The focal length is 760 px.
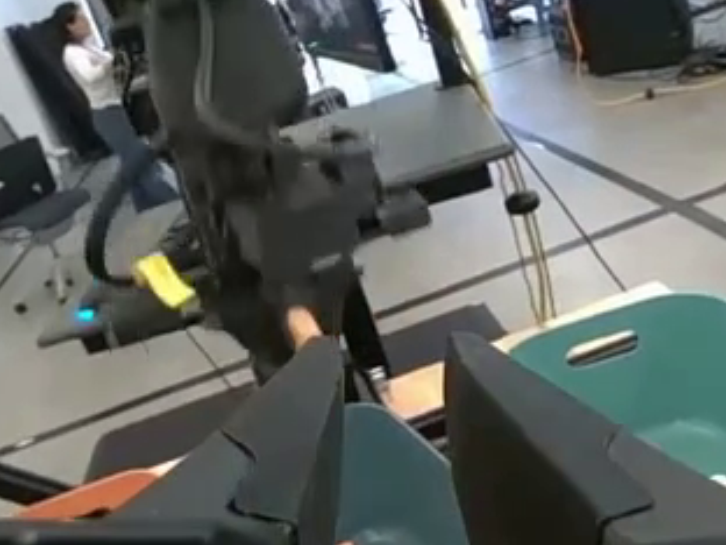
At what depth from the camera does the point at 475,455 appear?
0.318ft

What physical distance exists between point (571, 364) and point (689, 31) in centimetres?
435.9

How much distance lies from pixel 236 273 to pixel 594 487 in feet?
1.027

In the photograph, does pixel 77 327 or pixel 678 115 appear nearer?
pixel 77 327

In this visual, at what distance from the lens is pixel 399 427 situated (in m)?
0.576

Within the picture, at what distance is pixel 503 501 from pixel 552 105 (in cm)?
467.3

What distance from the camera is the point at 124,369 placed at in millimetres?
3081

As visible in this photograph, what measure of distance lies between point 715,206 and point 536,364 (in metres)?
2.483

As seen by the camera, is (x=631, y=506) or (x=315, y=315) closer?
(x=631, y=506)

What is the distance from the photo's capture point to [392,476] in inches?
24.16

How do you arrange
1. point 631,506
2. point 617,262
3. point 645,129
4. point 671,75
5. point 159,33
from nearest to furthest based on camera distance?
point 631,506 → point 159,33 → point 617,262 → point 645,129 → point 671,75

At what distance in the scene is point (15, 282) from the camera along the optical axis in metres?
4.563

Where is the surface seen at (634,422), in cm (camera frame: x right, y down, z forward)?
(22.5, 12.4, 64.6)

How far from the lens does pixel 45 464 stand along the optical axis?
2.582 m

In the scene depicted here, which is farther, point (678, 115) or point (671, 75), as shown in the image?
point (671, 75)

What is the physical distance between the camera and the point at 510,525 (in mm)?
87

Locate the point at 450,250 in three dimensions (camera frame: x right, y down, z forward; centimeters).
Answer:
(35.8, -9.5, 315.8)

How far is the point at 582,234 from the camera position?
2917 millimetres

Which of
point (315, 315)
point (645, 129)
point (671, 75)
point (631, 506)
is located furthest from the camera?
point (671, 75)

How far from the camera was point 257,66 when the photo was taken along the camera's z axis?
0.310 m

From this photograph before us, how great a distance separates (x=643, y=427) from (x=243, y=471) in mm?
640

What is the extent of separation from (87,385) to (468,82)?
7.458 feet

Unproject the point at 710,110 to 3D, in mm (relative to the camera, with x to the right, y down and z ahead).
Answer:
(1672, -782, 3655)
